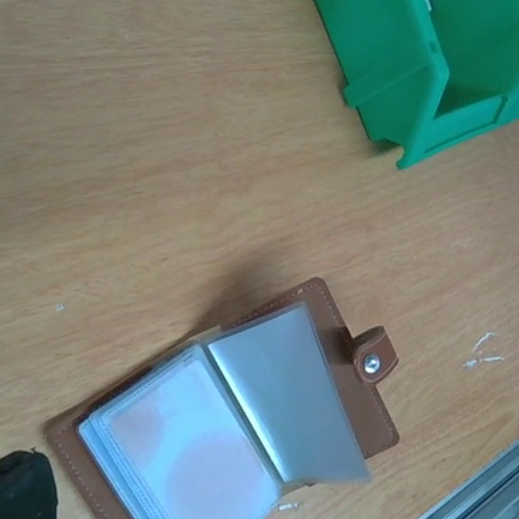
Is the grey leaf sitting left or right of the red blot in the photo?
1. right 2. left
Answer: 1. right
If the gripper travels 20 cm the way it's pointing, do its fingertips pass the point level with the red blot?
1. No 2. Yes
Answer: 2. Yes
